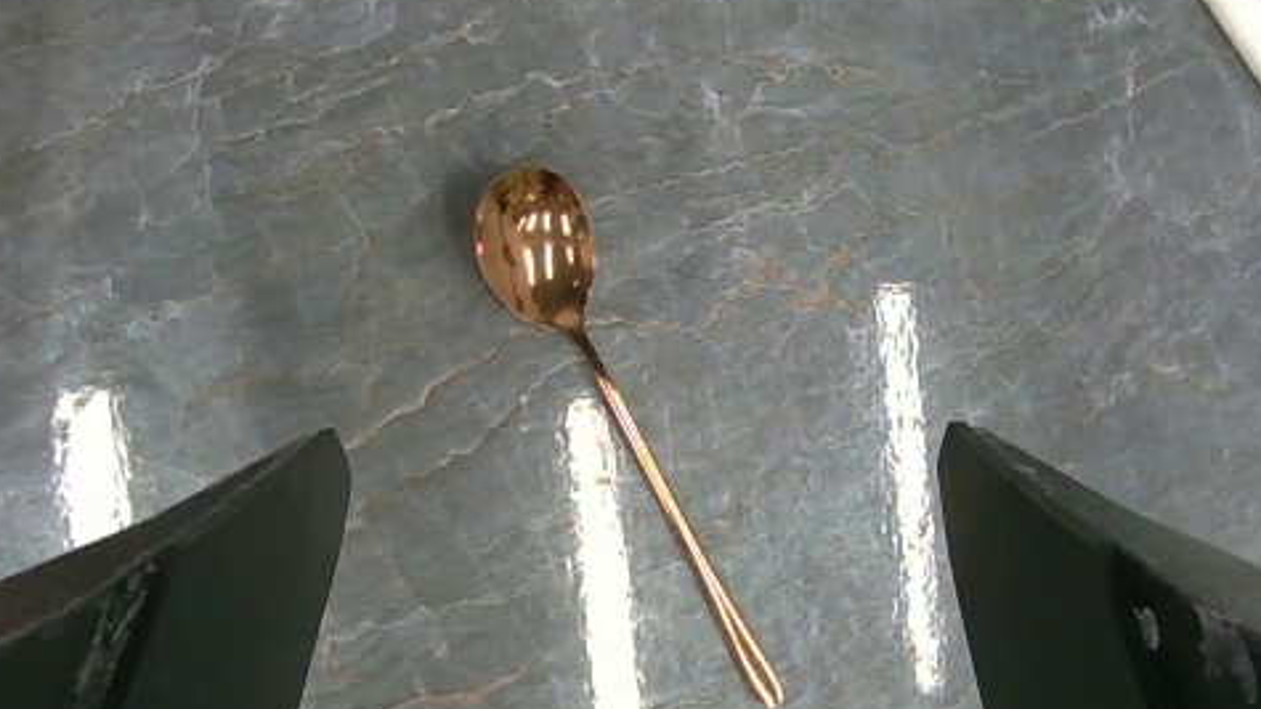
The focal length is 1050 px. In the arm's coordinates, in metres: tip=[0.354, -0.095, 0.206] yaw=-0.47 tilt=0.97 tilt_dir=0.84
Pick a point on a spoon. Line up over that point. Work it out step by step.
Spoon: pixel (534, 242)
Where the gripper would land: (436, 410)
Error right in the picture ≈ 0.024 m
Error up in the picture ≈ 0.052 m
Picture right, in the arm's axes = (cos(yaw), sin(yaw)) = (cos(-0.47), sin(-0.47)) = (0.892, -0.453)
Picture up, in the arm's axes = (-sin(yaw), cos(yaw)) = (0.453, 0.892)
Move = error right × picture right + error up × picture up = 0.024 × (0.892, -0.453) + 0.052 × (0.453, 0.892) = (0.045, 0.036) m
Goal = tip + move = (0.354, -0.095) + (0.045, 0.036) = (0.399, -0.059) m
Length of the move = √(0.045² + 0.036²) = 0.058 m
Already lined up (within 0.02 m)? 0.058 ≥ 0.02, so no
